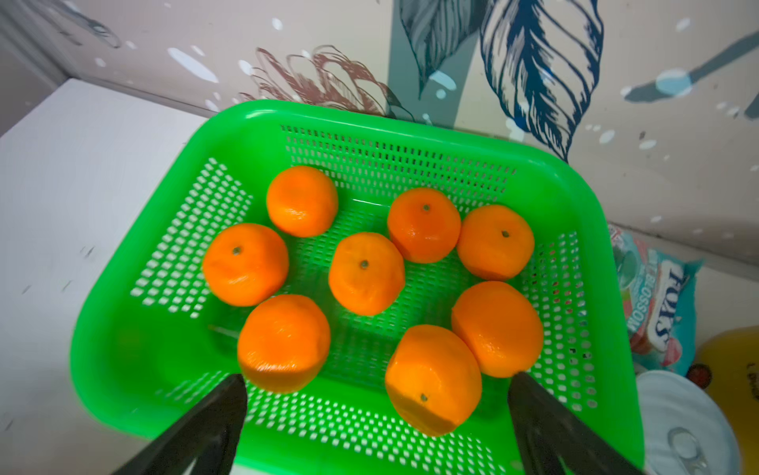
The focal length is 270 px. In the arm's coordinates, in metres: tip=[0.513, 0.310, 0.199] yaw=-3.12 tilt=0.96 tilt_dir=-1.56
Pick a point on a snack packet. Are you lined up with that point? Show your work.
Snack packet: pixel (656, 295)
Going straight down, the gripper lands at: (377, 388)
Gap right in the picture ≈ 0.280 m
Gap up in the picture ≈ 0.078 m
Picture right, in the arm's axes = (cos(yaw), sin(yaw)) = (cos(-3.12), sin(-3.12)) = (-1.000, -0.022)
Picture up, in the arm's axes = (-sin(yaw), cos(yaw)) = (0.022, -1.000)
Move = gap right × picture right + gap up × picture up = 0.280 × (-1.000, -0.022) + 0.078 × (0.022, -1.000) = (-0.278, -0.084) m
Goal = tip + move = (0.513, 0.310) + (-0.278, -0.084) = (0.235, 0.226) m
Length of the move = √((-0.278)² + (-0.084)²) = 0.290 m
Lined up (within 0.02 m)? 0.290 ≥ 0.02, so no
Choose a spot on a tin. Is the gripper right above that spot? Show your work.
Tin: pixel (682, 432)
Going straight down, the gripper lands at: (377, 388)
Gap right in the picture ≈ 0.224 m
Gap up in the picture ≈ -0.025 m
Picture right, in the arm's axes = (cos(yaw), sin(yaw)) = (cos(-3.12), sin(-3.12)) = (-1.000, -0.022)
Picture up, in the arm's axes = (-sin(yaw), cos(yaw)) = (0.022, -1.000)
Move = gap right × picture right + gap up × picture up = 0.224 × (-1.000, -0.022) + (-0.025) × (0.022, -1.000) = (-0.225, 0.020) m
Goal = tip + move = (0.513, 0.310) + (-0.225, 0.020) = (0.288, 0.330) m
Length of the move = √((-0.225)² + 0.020²) = 0.226 m
Lined up (within 0.02 m)? 0.226 ≥ 0.02, so no
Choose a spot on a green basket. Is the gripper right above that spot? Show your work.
Green basket: pixel (123, 328)
Going straight down, the gripper lands at: (377, 388)
Gap right in the picture ≈ -0.185 m
Gap up in the picture ≈ 0.034 m
Picture right, in the arm's axes = (cos(yaw), sin(yaw)) = (cos(-3.12), sin(-3.12)) = (-1.000, -0.022)
Picture up, in the arm's axes = (-sin(yaw), cos(yaw)) = (0.022, -1.000)
Move = gap right × picture right + gap up × picture up = -0.185 × (-1.000, -0.022) + 0.034 × (0.022, -1.000) = (0.186, -0.030) m
Goal = tip + move = (0.513, 0.310) + (0.186, -0.030) = (0.699, 0.280) m
Length of the move = √(0.186² + (-0.030)²) = 0.188 m
Lined up (within 0.02 m)? 0.188 ≥ 0.02, so no
